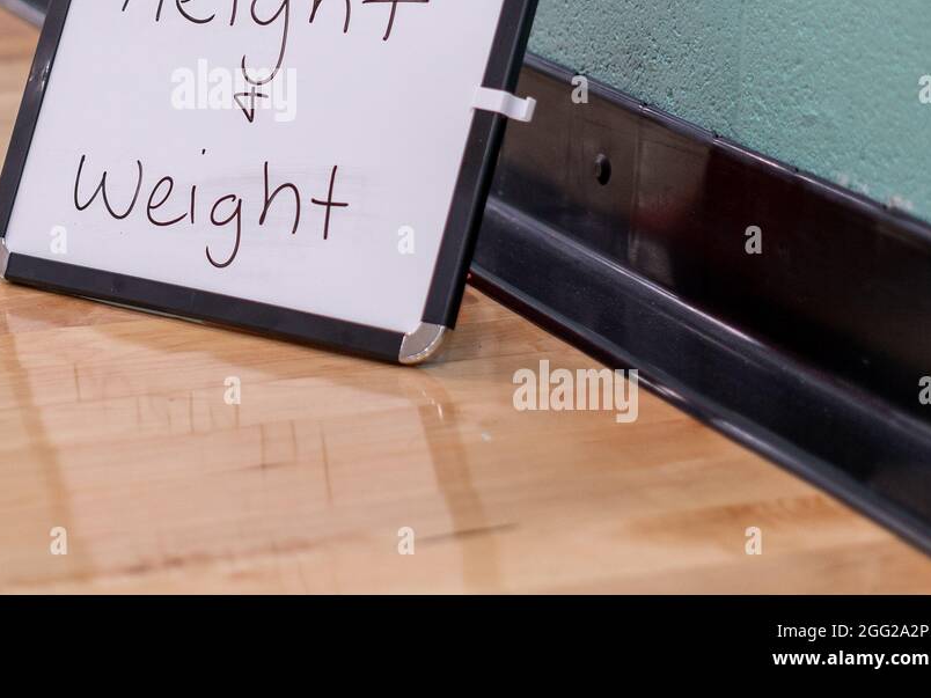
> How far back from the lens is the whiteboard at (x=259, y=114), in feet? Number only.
6.0
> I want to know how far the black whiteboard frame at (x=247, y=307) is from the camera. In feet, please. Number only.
5.8
